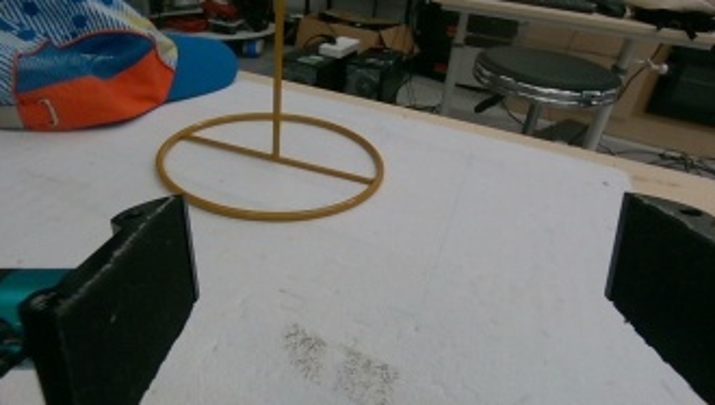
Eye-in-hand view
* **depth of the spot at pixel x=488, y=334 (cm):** 22
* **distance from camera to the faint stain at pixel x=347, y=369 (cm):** 19
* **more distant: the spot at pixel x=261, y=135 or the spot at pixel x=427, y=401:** spot at pixel x=261, y=135
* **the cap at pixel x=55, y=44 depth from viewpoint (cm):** 34
